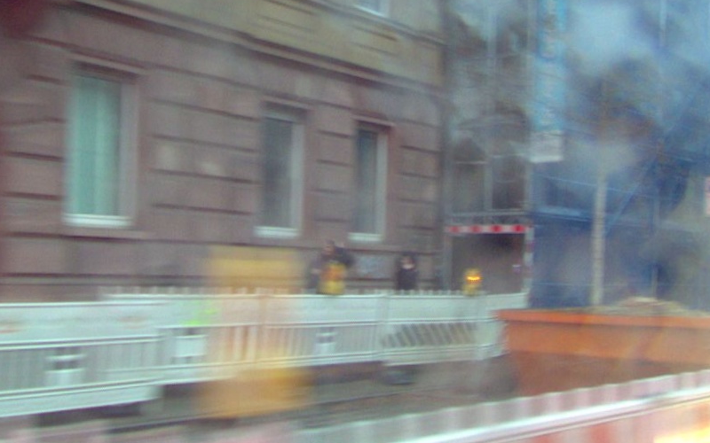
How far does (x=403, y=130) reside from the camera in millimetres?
15241

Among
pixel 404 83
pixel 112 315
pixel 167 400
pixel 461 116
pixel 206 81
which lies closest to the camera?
pixel 112 315

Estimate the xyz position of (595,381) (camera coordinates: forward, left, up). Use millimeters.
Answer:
(7528, -1881, -1250)

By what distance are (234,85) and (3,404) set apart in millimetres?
6507

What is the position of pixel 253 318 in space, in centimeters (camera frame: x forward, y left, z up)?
(960, 111, -102)

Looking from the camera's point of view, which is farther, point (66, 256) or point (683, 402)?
point (66, 256)

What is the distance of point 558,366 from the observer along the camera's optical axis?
7.66m

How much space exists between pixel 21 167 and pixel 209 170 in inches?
113

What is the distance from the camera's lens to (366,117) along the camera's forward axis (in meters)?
14.6

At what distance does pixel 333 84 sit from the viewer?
13782 millimetres

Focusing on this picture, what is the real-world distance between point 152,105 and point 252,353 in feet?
11.2

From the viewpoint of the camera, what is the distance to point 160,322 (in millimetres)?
7911

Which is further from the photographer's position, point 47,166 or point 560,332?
point 47,166

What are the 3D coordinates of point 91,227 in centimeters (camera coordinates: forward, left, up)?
(1014, 311, -5)

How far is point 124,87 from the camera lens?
442 inches

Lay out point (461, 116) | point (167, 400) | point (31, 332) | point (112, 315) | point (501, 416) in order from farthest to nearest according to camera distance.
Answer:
1. point (461, 116)
2. point (501, 416)
3. point (167, 400)
4. point (112, 315)
5. point (31, 332)

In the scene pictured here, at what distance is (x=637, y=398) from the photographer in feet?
24.2

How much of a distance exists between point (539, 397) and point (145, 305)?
138 inches

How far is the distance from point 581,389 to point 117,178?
6.34 m

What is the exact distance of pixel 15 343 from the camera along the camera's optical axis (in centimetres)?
669

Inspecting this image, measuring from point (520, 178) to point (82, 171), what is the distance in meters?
10.2

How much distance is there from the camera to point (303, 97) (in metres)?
13.3

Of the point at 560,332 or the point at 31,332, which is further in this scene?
the point at 560,332
